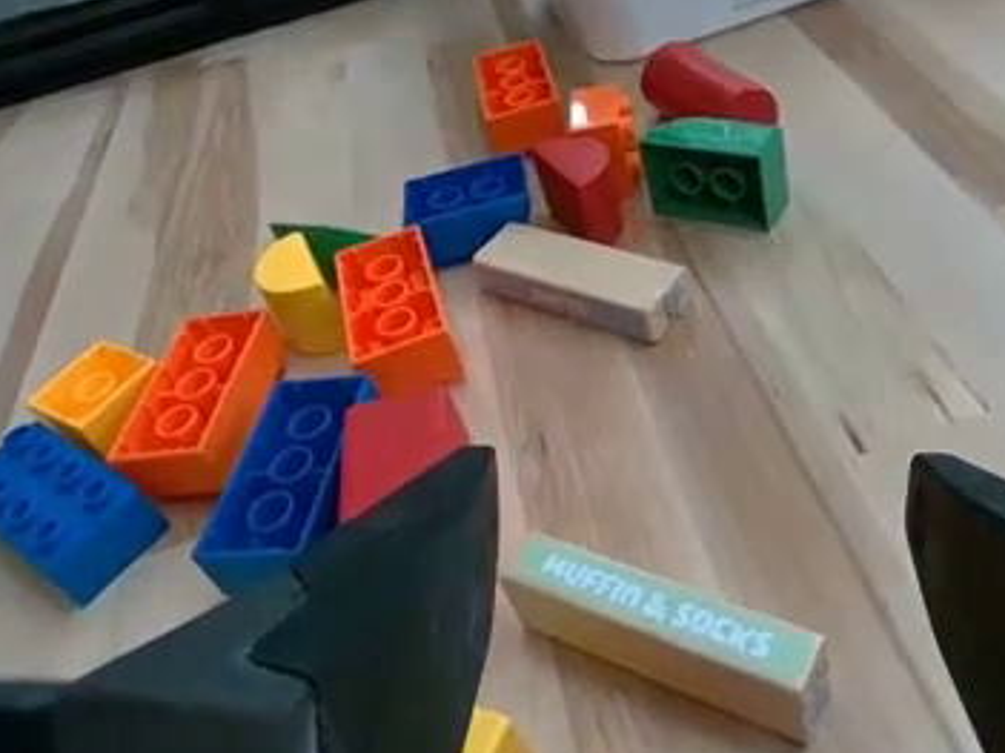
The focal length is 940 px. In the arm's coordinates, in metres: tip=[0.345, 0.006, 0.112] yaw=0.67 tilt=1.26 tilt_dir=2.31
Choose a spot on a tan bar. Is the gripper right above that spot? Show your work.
Tan bar: at (662, 634)
Spot straight below the gripper: below the image
Offset right in the image: about -0.021 m
Offset up in the image: about 0.041 m
Image right, in the arm's axes = (cos(yaw), sin(yaw)) = (cos(0.67), sin(0.67)) = (0.784, 0.621)
Image up, in the arm's axes = (-sin(yaw), cos(yaw)) = (-0.621, 0.784)
Move = offset right * image right + offset up * image up = -0.021 * (0.784, 0.621) + 0.041 * (-0.621, 0.784) = (-0.042, 0.019) m
New position = tip + move = (0.345, 0.006) + (-0.042, 0.019) = (0.303, 0.025) m
Length of the move = sqrt((-0.042)^2 + 0.019^2) = 0.046 m
Lined up (within 0.02 m)? 0.046 >= 0.02, so no
